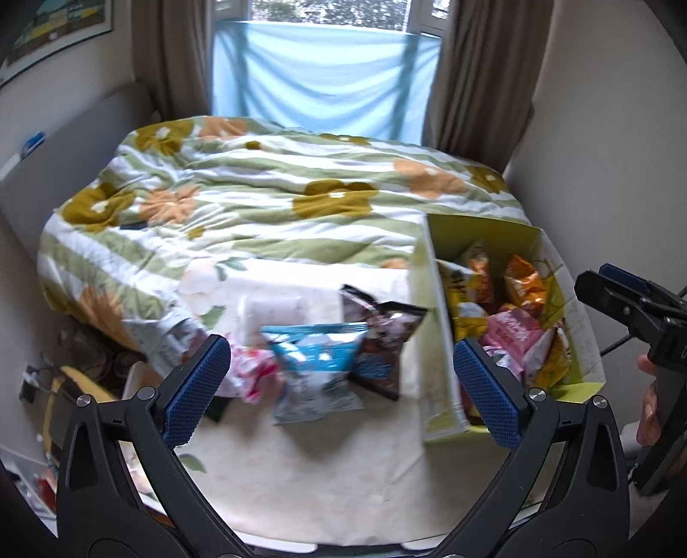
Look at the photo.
(1) In the actual world, the point at (479, 250) is how far from the point at (358, 45), in cm?
Solution: 131.7
(2) farther from camera: the point at (350, 396) than the point at (390, 152)? Answer yes or no.
Solution: no
(3) Work out how far the point at (239, 74) is from the camera's viewpoint. [cm]
Solution: 115.7
(4) Where along the depth axis is the point at (358, 45), counting from the camera, in cm?
Solution: 105.2
(5) Does the point at (260, 207) appear closer to the camera than the point at (479, 250) in this picture? Answer yes or no.
Solution: no
(6) I want to know how far the point at (121, 204) is from the camera. [cm]
Solution: 69.7
(7) How far from the point at (390, 152) is the point at (121, 204), in cm?
Solution: 113.8
(8) How far is it from the point at (260, 207) over to the point at (239, 74), in cm?
Solution: 102.9
